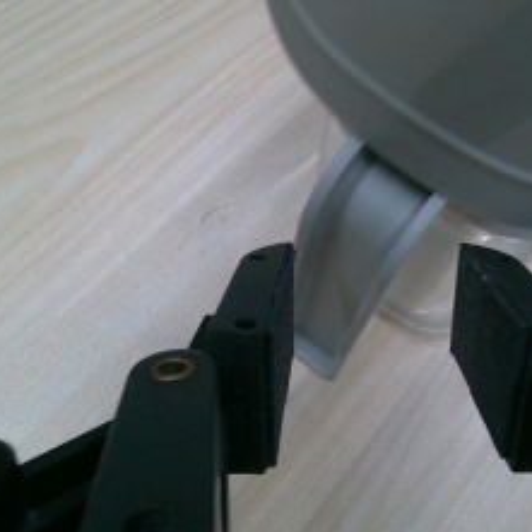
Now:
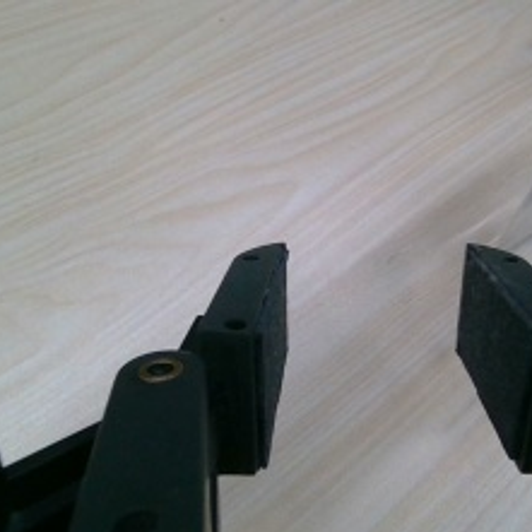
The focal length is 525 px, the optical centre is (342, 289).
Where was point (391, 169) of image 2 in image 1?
[203, 107]
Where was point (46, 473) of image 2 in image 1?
on the gripper
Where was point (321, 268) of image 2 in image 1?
[117, 241]
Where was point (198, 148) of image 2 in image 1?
out of view
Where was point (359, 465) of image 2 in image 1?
hidden
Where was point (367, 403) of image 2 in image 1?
hidden
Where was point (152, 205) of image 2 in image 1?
out of view
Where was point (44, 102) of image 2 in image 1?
out of view
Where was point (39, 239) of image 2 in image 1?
out of view
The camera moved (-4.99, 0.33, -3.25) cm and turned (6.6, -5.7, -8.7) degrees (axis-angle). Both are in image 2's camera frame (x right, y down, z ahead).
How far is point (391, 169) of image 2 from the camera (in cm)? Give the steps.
Match in image 1: (203, 107)
Lens distortion: small
Without the rotation = (203, 107) rotated by (-6.6, 5.7, 8.7) degrees = (284, 161)
Shift in x = 284 - 391 = -107 px
Pixels from centre = 284 - 342 = -58 px
Depth = (focal length * move right - pixels from centre * move ahead) / shift = (525 * (-4.99) - (-58) * (-3.25)) / (-107) = (-2619.75 - 188.5) / (-107) = -2808.25 / (-107) = 26.2 cm
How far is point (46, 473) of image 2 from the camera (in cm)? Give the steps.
Match in image 1: it moves with the camera, so can't triangulate
Depth ~ 6.8 cm
